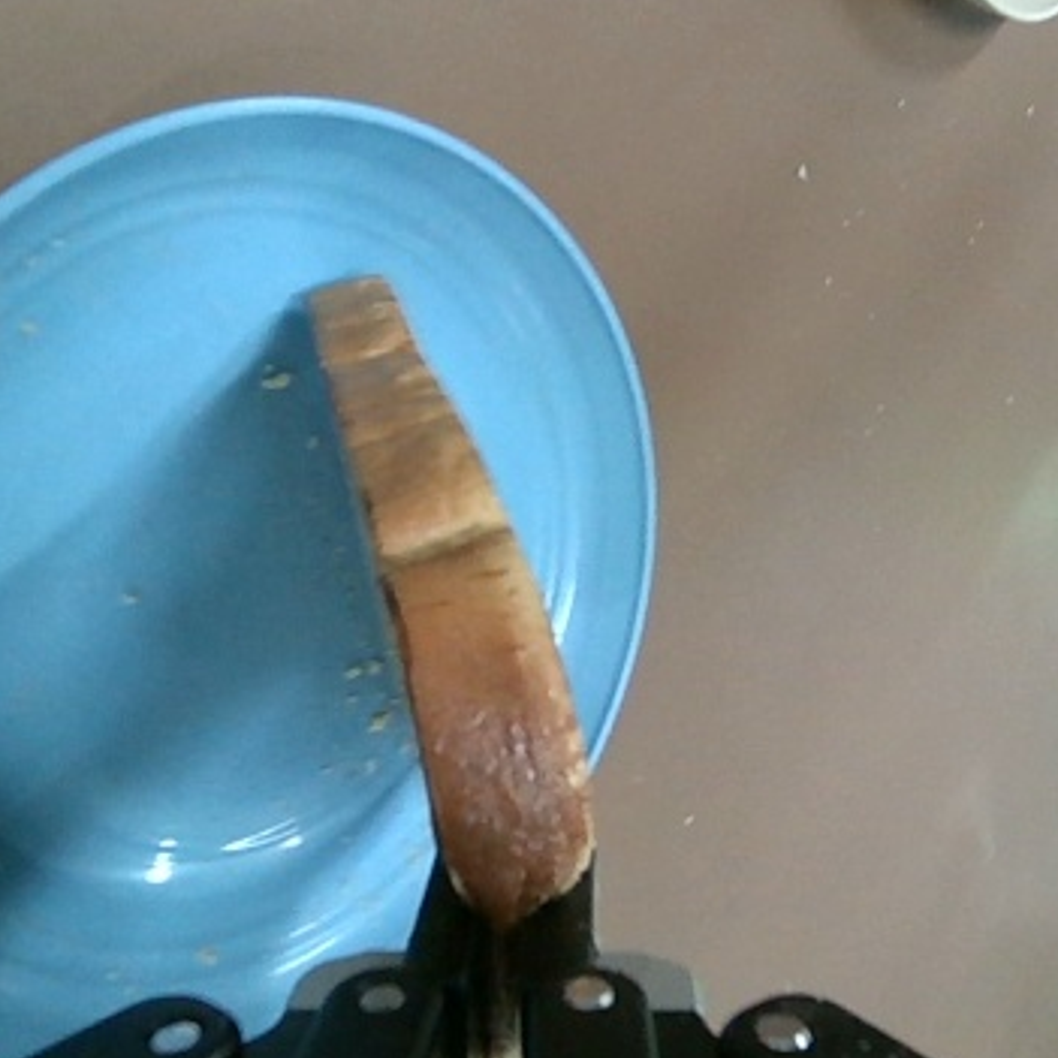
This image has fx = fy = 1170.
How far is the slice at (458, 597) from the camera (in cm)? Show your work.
True span: about 1.8 cm
Edges: (391, 614), (535, 579)
Span in the image = sqrt((535 - 391)^2 + (614 - 579)^2) = 148 px
Depth = focal length * true span / span in the image = 1170 * 1.8 / 148 = 14.2 cm
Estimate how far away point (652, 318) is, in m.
0.337
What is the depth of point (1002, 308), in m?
0.505
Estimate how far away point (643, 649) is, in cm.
35.7
